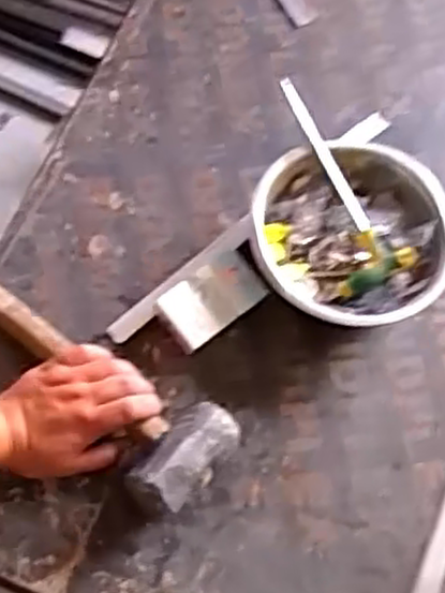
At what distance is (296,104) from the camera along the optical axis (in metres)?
0.793

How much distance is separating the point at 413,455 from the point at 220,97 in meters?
0.402

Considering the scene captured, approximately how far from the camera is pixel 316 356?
2.420 feet

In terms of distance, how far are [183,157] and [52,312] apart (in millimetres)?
210

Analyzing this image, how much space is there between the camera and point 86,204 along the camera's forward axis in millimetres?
780

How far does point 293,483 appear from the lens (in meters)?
0.689

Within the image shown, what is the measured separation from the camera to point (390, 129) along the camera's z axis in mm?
868

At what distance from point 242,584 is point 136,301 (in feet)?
0.881

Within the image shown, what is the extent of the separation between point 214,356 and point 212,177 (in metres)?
0.188

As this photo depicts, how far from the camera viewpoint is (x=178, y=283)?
2.373ft

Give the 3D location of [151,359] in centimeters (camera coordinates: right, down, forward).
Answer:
(-6.4, 5.7, 71.7)

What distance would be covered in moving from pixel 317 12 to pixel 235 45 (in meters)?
0.100

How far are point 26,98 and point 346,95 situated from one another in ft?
3.506

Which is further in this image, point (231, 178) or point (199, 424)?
point (231, 178)

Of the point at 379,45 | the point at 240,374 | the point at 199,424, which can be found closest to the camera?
the point at 199,424

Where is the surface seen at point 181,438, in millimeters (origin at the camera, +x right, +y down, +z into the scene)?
(-33, 114, 634)

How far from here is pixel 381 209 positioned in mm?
784

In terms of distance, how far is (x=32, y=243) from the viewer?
749 mm

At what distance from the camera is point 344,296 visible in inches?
29.18

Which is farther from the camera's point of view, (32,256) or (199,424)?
(32,256)

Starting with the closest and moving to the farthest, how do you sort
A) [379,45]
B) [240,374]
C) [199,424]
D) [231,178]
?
1. [199,424]
2. [240,374]
3. [231,178]
4. [379,45]

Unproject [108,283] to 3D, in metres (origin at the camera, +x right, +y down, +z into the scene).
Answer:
(-0.106, -0.011, 0.743)

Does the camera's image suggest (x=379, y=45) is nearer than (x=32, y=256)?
No
